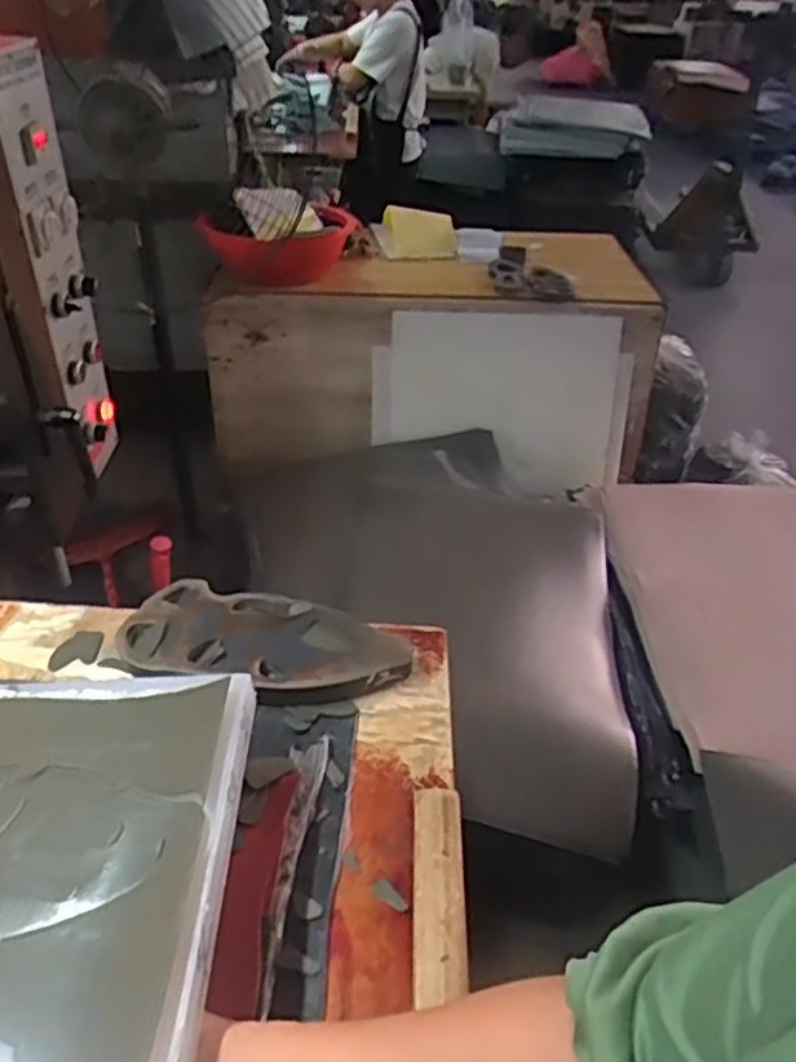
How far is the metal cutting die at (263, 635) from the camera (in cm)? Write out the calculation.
Endpoints: (132, 614), (403, 680)
Physical size ≈ 24.3 cm
Size in the image = sqrt((403 - 132)^2 + (680 - 614)^2) = 279 px
Focal length ≈ 800 px
Distance from the camera = focal length * physical size / size in the image = 800 * 24.3 / 279 = 69.7 cm
